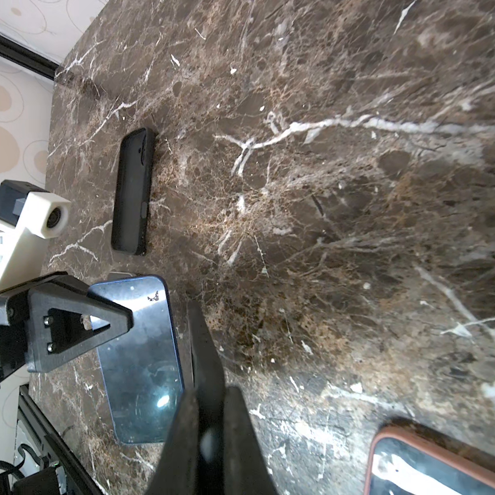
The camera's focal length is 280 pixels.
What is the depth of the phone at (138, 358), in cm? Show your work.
Physical size ≈ 14.2 cm
Opposite edges: (125, 278), (152, 442)
Size in the image = √((152 − 125)² + (442 − 278)²) = 166 px
Depth = focal length × physical size / size in the image = 280 × 14.2 / 166 = 24.0 cm
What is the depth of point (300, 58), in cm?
21.2
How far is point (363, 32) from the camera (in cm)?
18.2
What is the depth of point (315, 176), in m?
0.20
